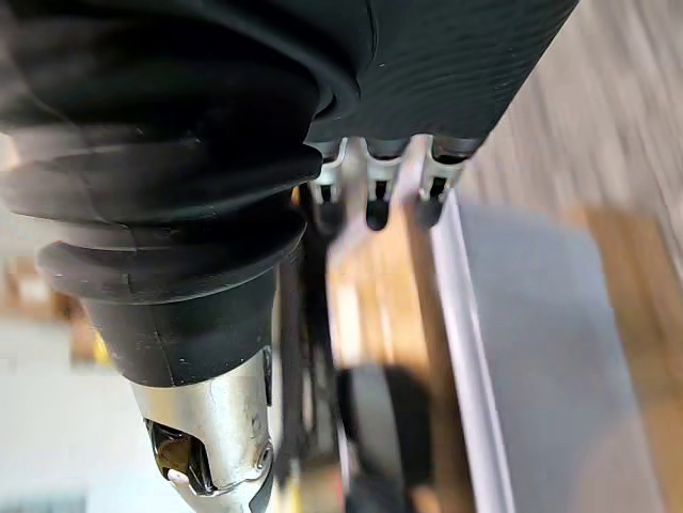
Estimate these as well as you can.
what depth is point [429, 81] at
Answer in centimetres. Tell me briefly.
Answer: Estimated at 7.1 centimetres.
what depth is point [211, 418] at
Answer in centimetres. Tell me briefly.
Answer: Estimated at 8.2 centimetres.
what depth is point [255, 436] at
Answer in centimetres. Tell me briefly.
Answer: Estimated at 9.6 centimetres.
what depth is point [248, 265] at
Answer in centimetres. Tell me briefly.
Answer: Estimated at 6.3 centimetres.
